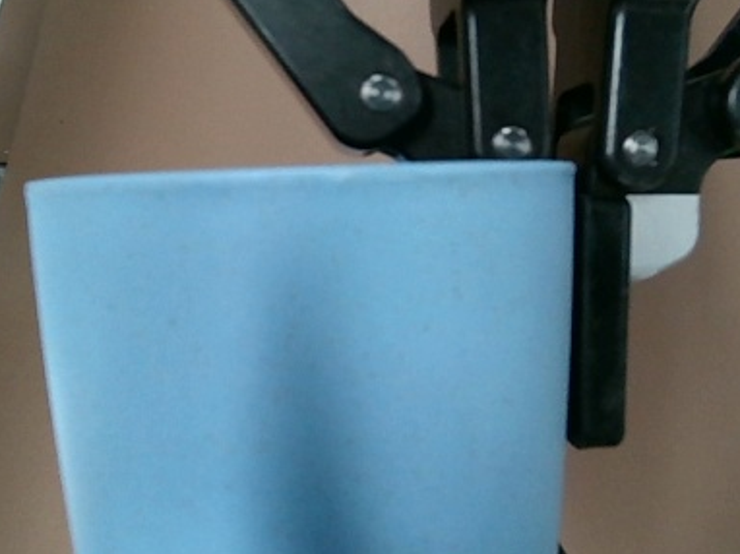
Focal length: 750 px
Give me the depth of pixel (436, 446). Report lengths in cm.
Answer:
9.6
Pixel (737, 312) is it farther from camera than pixel (595, 231)?
Answer:
yes
Tell me how far into the scene the cup seen at (297, 409) sits, measured from the camera. Report lengths in cm.
Answer:
9.1
what's the gap in depth from pixel (105, 491) to pixel (16, 363)
Report lengths in cm.
Answer:
43.2
Assess if pixel (462, 535) is at a larger distance from the camera than pixel (713, 553).
Answer:
no
Please give distance of pixel (713, 553) from the cup seen at (297, 409). Report lengths in cm.
Answer:
44.2
Distance of pixel (436, 446) relative to pixel (462, 535) in cm?
Answer:
1.4
If I drew a straight line from pixel (16, 363) to pixel (105, 491), how long would it be in cm?
Answer:
48.2
